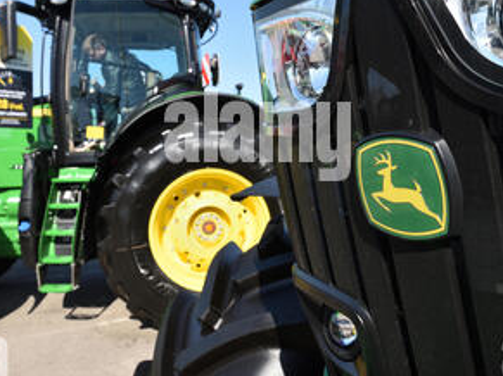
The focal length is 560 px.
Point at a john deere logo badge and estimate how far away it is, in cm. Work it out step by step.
Position in the image: (403, 188)
Opposite edges: (372, 140), (434, 237)
Span in pixels = √((434 - 372)² + (237 - 140)²) = 115 px
Physical span ≈ 19.3 cm
Distance from the camera = focal length · physical span / span in pixels = 560 · 19.3 / 115 = 94.0 cm
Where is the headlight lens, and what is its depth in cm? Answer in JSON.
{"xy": [296, 52], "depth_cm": 110.2}
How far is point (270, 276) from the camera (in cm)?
146.5
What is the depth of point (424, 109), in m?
0.935
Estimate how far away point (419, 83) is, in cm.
93.8
